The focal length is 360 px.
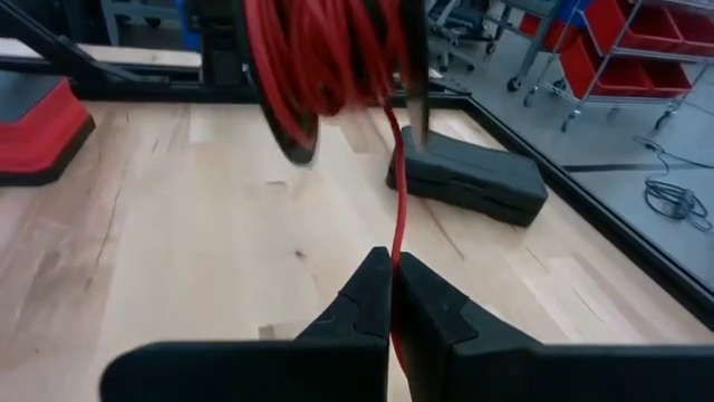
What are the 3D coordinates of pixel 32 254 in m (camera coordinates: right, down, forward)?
(-0.224, 0.035, 0.246)

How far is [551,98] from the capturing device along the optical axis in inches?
122.07

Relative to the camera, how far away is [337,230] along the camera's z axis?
31.7cm

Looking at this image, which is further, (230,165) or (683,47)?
(683,47)

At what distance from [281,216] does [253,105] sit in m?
0.220

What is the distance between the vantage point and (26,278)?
0.231 m

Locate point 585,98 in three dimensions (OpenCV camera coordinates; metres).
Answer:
(1.635, -0.753, 2.588)

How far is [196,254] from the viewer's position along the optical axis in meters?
0.270

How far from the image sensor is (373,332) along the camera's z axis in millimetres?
61

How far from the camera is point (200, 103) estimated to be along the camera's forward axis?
45.1 centimetres

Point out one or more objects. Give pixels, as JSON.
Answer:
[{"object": "red cord", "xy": [402, 192]}]

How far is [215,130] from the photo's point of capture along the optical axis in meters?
0.409

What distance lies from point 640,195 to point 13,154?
2.650 m

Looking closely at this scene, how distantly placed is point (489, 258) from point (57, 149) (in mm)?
389

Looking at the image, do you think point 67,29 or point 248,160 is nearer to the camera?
point 248,160

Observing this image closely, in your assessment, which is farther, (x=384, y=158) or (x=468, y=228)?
(x=384, y=158)

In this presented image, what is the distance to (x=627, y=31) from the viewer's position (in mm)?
2315

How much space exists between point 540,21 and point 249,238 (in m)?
3.473
